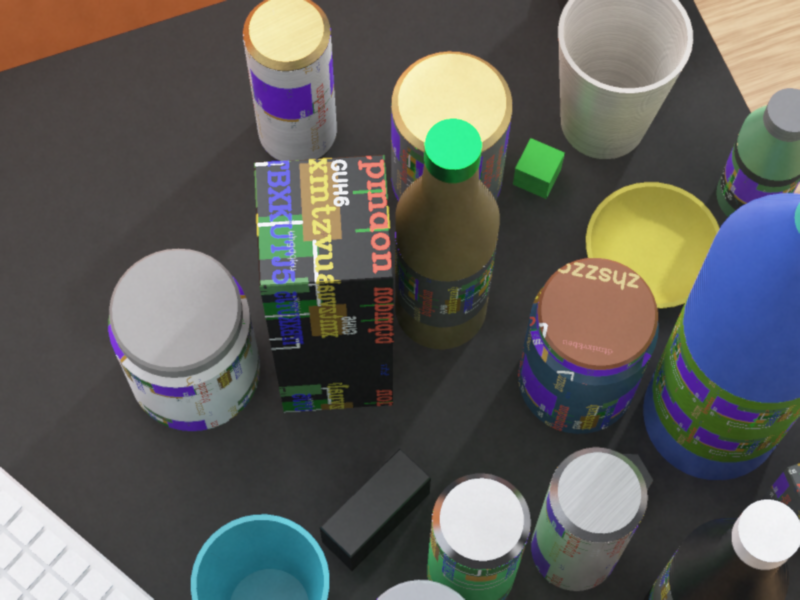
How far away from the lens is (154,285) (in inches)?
37.73

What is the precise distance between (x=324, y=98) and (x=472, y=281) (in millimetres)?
166

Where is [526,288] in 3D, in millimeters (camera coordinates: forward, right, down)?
(1079, 83, -8)

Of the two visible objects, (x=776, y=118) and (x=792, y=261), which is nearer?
(x=792, y=261)

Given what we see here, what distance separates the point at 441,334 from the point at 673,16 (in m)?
0.247

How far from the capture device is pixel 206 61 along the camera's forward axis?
3.743 ft

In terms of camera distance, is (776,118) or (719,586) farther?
(776,118)

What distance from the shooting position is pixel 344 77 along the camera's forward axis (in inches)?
44.76

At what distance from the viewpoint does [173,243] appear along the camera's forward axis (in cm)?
109.0

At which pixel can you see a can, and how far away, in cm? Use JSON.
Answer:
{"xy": [291, 78], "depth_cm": 99.9}

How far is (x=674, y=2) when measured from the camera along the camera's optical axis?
40.46 inches

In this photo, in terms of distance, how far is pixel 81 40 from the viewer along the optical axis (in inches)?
55.52

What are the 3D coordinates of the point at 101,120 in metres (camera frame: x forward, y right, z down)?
(1.123, -0.204, -0.122)

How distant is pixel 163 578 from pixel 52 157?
0.986 feet

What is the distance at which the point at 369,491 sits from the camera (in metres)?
0.987

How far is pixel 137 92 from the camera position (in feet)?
3.712

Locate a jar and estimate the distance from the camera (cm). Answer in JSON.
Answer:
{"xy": [184, 339], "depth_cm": 94.6}

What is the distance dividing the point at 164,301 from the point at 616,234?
313 mm
